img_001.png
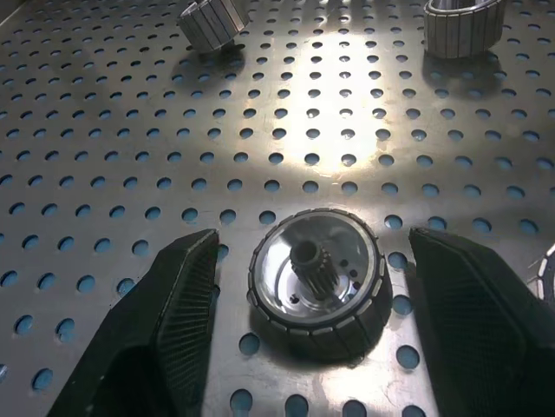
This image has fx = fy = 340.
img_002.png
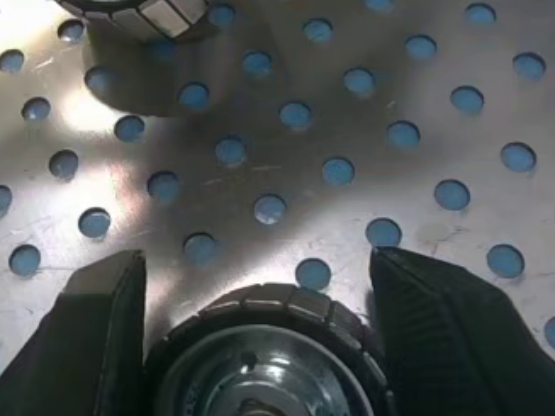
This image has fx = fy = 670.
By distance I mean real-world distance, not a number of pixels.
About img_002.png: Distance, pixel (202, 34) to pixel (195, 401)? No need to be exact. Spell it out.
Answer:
Eight centimetres.
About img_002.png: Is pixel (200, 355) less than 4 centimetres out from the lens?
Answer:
No.
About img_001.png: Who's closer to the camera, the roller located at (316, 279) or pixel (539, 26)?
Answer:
The roller located at (316, 279).
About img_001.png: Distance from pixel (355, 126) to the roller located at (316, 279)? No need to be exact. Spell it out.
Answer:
Nine centimetres.
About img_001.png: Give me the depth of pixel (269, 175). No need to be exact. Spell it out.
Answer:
Fourteen centimetres.
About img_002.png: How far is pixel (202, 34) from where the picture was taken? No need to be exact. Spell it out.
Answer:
Fourteen centimetres.
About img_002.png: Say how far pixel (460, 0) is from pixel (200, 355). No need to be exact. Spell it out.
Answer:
Nine centimetres.
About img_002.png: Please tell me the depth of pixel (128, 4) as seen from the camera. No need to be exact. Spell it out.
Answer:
Twelve centimetres.
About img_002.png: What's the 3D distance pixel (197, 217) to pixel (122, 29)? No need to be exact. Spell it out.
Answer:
Four centimetres.
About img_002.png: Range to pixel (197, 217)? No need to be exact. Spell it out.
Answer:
Twelve centimetres.
